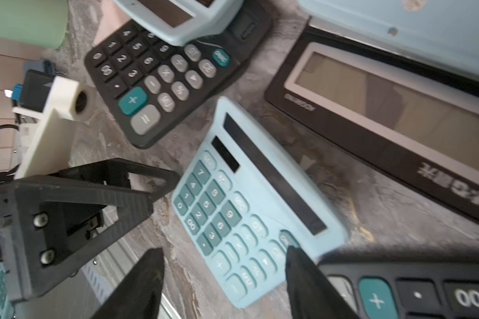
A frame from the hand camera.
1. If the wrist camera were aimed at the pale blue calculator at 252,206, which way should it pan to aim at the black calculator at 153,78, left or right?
left
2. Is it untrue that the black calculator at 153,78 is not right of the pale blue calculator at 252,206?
no
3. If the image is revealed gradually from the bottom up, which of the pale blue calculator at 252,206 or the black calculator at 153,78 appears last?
the black calculator
